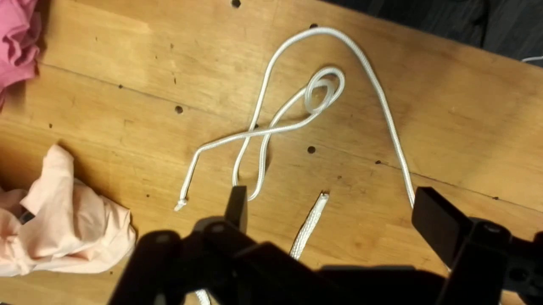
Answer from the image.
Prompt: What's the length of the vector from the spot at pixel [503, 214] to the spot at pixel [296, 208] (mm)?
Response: It's about 246 mm.

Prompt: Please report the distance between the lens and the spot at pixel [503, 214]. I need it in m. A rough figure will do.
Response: 0.37 m from the camera.

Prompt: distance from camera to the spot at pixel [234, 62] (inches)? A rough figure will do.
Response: 13 in, roughly.

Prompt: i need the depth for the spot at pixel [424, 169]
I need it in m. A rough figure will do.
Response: I'd estimate 0.36 m.

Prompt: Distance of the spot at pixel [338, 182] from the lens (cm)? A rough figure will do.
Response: Roughly 37 cm from the viewpoint.

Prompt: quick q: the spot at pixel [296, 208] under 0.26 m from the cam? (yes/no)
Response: no

